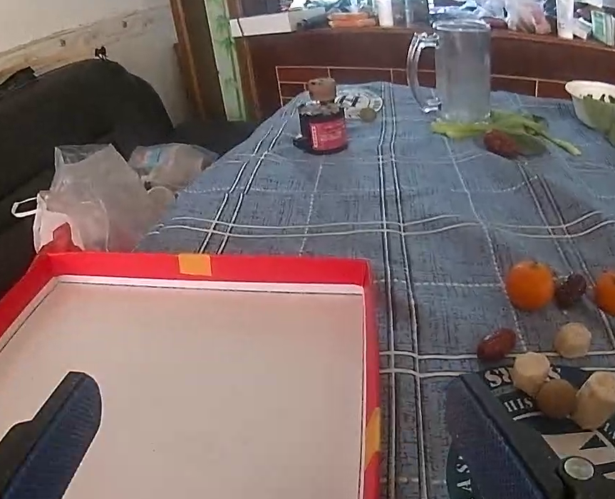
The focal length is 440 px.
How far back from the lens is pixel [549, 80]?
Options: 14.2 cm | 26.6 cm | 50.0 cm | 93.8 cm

93.8 cm

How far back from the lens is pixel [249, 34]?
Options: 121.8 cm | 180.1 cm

121.8 cm

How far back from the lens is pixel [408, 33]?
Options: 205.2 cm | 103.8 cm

103.8 cm

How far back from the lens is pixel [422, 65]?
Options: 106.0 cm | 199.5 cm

106.0 cm

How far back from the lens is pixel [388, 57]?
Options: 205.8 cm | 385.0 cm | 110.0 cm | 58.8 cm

110.0 cm

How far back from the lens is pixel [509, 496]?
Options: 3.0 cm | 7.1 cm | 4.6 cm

7.1 cm

